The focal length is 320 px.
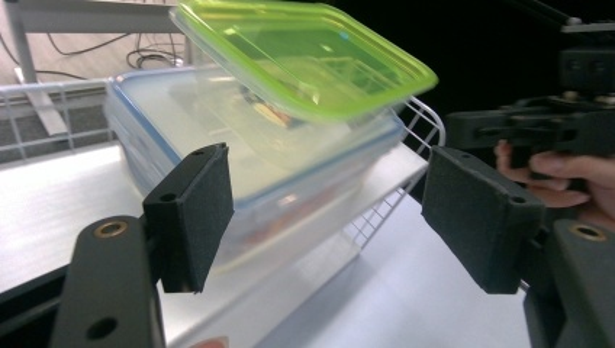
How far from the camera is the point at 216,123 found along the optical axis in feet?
0.62

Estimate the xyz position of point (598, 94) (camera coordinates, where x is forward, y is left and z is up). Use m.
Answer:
(0.230, -0.214, 0.058)

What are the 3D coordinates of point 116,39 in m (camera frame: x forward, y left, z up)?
(1.885, 1.152, 0.812)

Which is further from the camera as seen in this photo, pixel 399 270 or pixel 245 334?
pixel 399 270

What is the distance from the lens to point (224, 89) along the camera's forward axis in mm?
206

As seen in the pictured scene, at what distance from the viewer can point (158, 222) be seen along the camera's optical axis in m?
0.07

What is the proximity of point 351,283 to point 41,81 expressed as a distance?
1.70m

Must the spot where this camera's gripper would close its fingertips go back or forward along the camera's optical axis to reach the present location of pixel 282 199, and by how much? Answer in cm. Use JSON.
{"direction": "forward", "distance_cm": 6.7}

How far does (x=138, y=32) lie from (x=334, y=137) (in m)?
1.74

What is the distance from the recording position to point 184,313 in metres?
0.17

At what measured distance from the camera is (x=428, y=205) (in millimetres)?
110

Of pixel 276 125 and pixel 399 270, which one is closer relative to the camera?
pixel 276 125

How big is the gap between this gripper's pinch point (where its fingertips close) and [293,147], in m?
0.09

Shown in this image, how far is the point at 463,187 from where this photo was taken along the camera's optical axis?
0.295 feet

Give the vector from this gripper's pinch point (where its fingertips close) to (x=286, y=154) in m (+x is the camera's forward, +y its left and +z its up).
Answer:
(0.079, 0.017, 0.007)

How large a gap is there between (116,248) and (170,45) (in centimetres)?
230.2

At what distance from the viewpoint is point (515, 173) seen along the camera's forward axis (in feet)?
0.86

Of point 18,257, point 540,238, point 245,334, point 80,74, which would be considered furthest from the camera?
point 80,74

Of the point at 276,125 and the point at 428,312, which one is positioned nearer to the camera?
the point at 276,125

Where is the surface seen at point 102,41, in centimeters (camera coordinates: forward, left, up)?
(182.1, 119.9, 77.6)

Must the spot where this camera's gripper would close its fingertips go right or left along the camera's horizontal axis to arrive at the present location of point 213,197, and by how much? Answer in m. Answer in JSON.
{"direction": "left", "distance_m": 0.033}

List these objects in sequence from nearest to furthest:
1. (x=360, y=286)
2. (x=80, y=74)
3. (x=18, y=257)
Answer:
(x=18, y=257) → (x=360, y=286) → (x=80, y=74)

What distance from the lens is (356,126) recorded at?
231 millimetres

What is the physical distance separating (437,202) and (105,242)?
93 millimetres

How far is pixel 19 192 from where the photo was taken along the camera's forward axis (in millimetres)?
187

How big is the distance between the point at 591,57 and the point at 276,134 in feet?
0.76

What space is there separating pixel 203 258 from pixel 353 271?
422 millimetres
